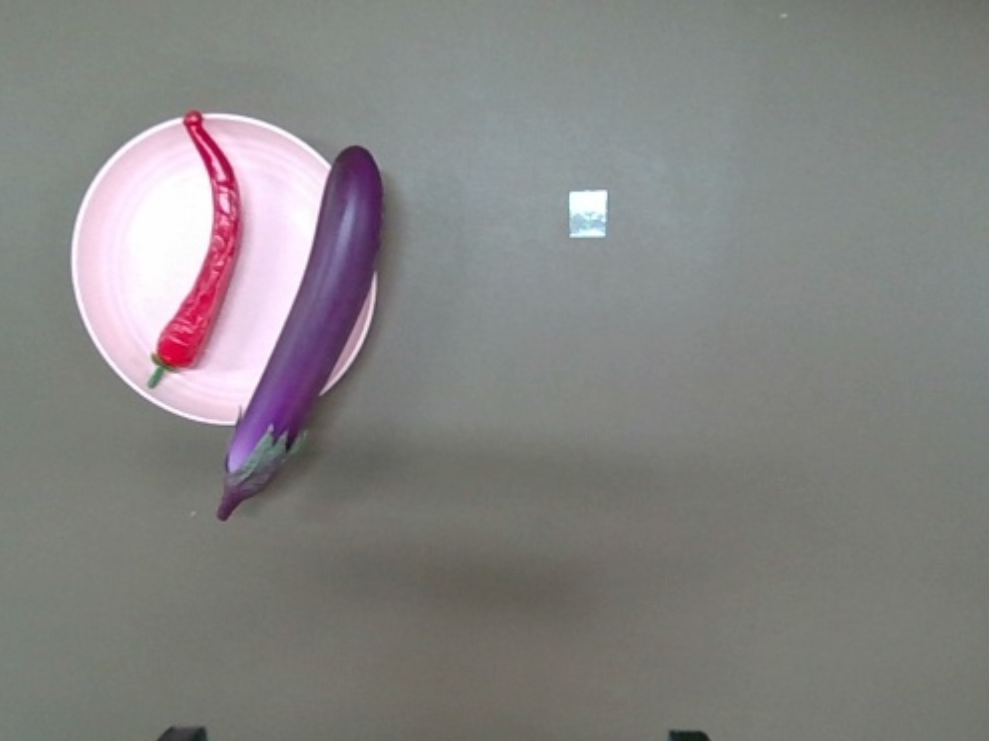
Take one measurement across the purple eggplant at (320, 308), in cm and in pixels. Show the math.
Physical span ≈ 22.7 cm
Edge pixels: (251, 496), (374, 163)
Span in the image = √((374 - 251)² + (496 - 163)²) = 355 px
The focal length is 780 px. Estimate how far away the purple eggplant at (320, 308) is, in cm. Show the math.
Depth = focal length × physical span / span in the image = 780 × 22.7 / 355 = 49.9 cm
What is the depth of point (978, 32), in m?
0.498
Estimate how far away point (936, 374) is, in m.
0.541
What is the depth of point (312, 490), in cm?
56.0
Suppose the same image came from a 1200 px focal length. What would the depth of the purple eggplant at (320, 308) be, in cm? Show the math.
Depth = focal length × physical span / span in the image = 1200 × 22.7 / 355 = 76.7 cm
